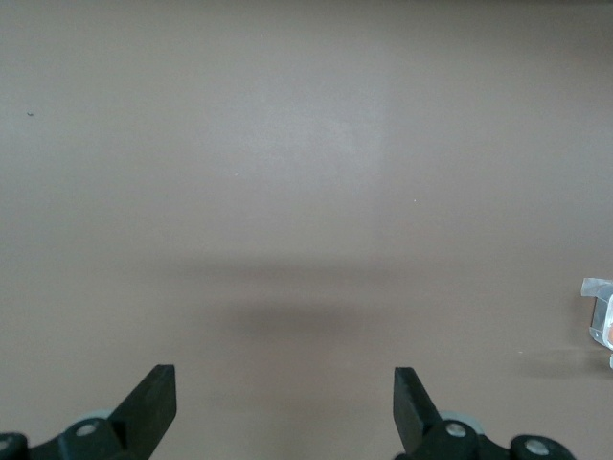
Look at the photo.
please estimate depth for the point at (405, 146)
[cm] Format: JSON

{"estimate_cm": 56}

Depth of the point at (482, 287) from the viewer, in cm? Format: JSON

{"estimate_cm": 59}

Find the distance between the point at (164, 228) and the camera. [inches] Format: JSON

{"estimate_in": 22}

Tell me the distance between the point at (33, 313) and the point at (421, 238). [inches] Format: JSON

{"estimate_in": 25}

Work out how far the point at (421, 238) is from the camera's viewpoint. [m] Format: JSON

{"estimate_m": 0.58}

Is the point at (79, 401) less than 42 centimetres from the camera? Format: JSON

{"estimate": false}

